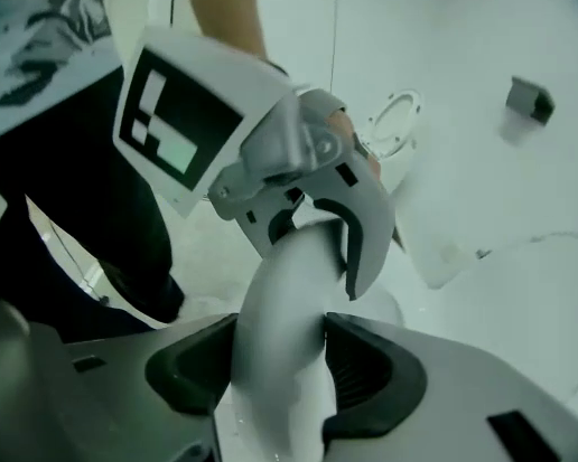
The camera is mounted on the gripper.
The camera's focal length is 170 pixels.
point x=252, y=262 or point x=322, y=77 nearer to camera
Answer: Point x=252, y=262
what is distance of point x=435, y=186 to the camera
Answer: Roughly 0.777 m
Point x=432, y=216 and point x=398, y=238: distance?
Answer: Roughly 0.300 m
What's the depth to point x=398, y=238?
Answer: Roughly 1.039 m
